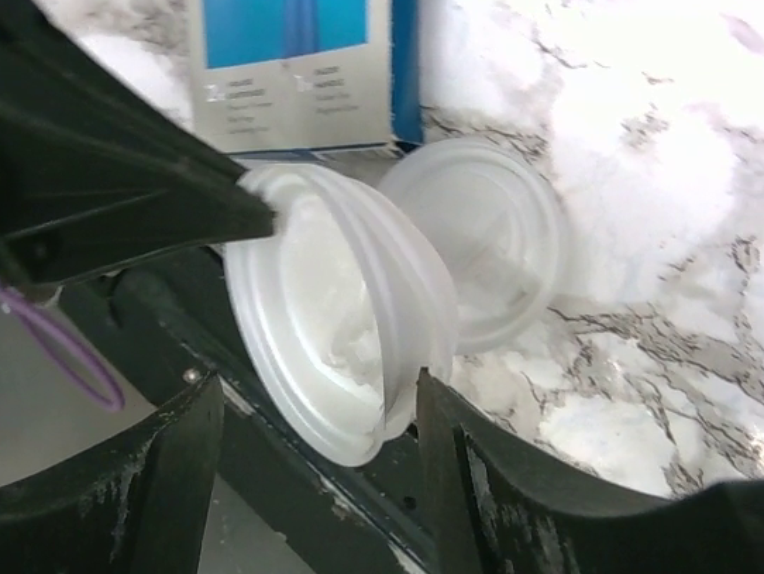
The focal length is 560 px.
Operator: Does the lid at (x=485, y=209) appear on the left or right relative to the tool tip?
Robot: right
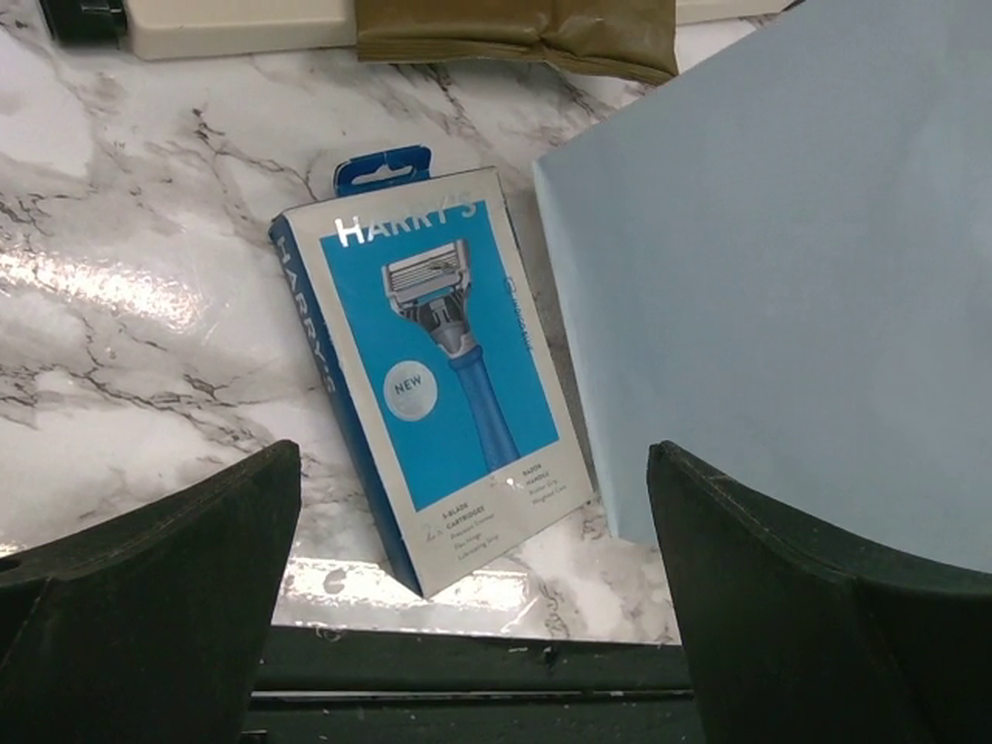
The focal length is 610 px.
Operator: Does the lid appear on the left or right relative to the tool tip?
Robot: left
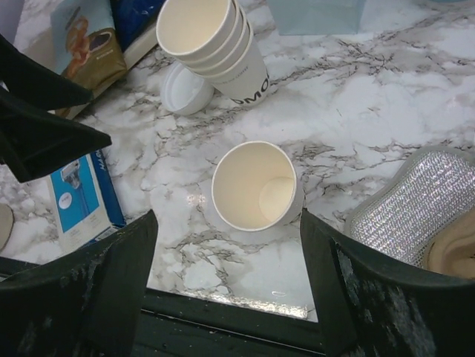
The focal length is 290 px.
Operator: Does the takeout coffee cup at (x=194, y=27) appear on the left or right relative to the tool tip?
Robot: left
